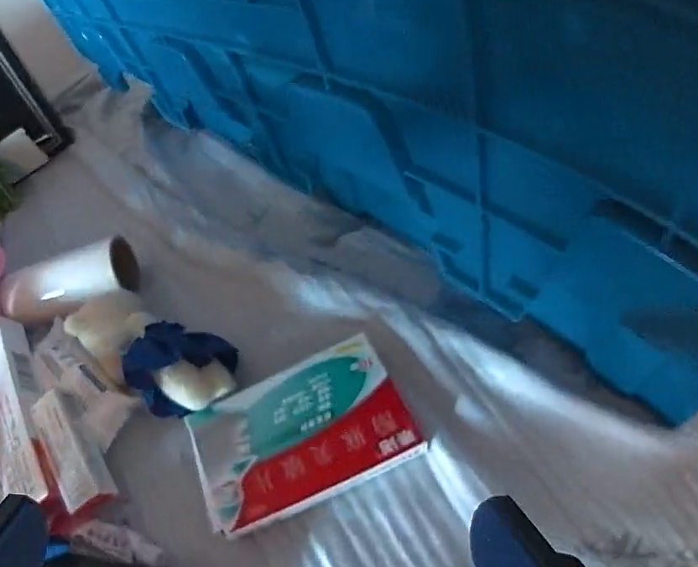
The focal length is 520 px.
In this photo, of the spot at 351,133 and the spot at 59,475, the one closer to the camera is the spot at 351,133.
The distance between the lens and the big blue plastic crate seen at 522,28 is ten centimetres.
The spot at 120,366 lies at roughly twenty-seven centimetres from the camera.
